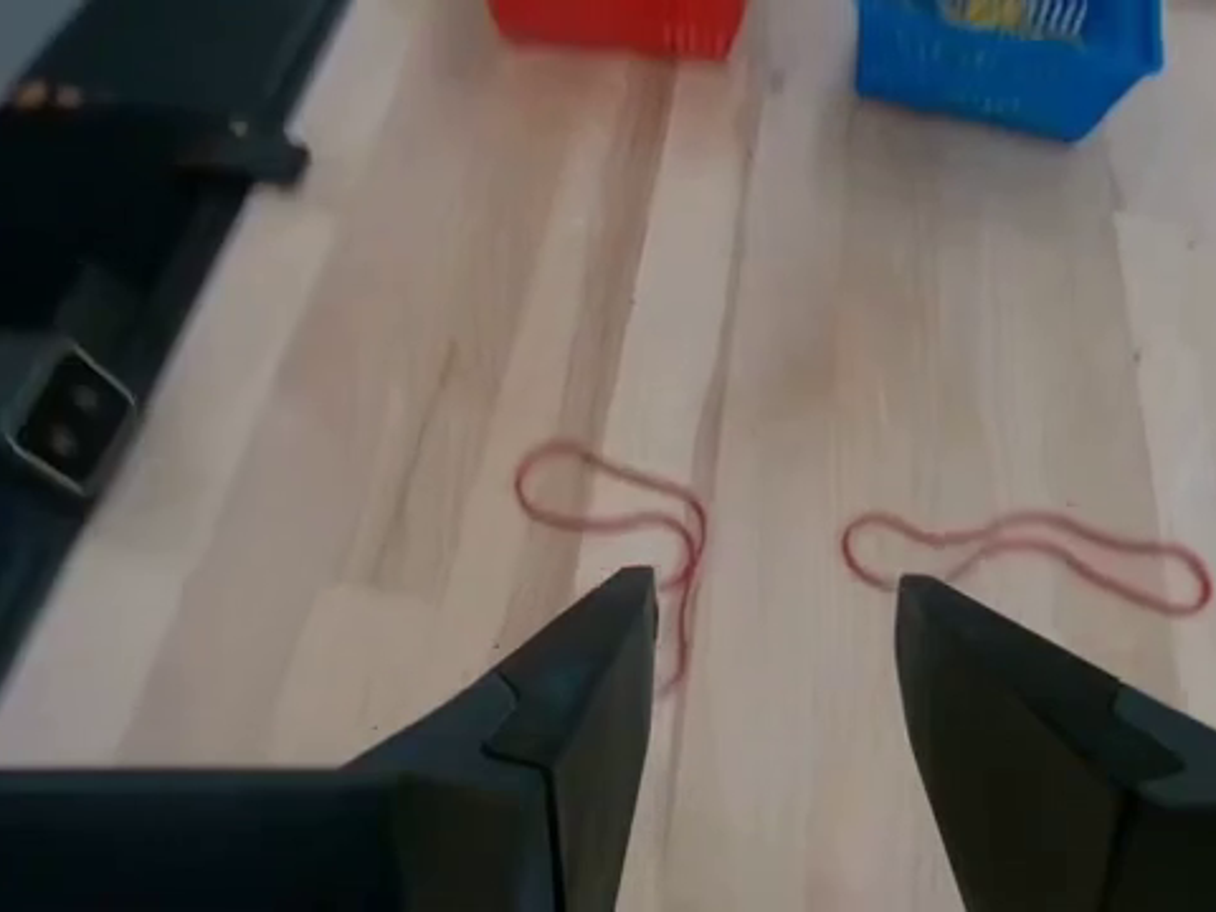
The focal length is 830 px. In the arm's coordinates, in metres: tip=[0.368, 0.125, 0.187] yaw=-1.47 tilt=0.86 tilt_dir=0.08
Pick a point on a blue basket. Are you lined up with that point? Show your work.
Blue basket: pixel (951, 67)
Where the gripper would land if lowered straight down: (723, 788)
Error right in the image: about 0.114 m
Error up in the image: about 0.334 m
Image right, in the arm's axes = (cos(yaw), sin(yaw)) = (cos(-1.47), sin(-1.47)) = (0.101, -0.995)
Image up, in the arm's axes = (-sin(yaw), cos(yaw)) = (0.995, 0.101)
Move = error right * image right + error up * image up = 0.114 * (0.101, -0.995) + 0.334 * (0.995, 0.101) = (0.344, -0.080) m
Target = tip + move = (0.368, 0.125) + (0.344, -0.080) = (0.712, 0.045) m
Distance to move = sqrt(0.344^2 + (-0.080)^2) = 0.353 m
Lined up (within 0.02 m)? 0.353 >= 0.02, so no
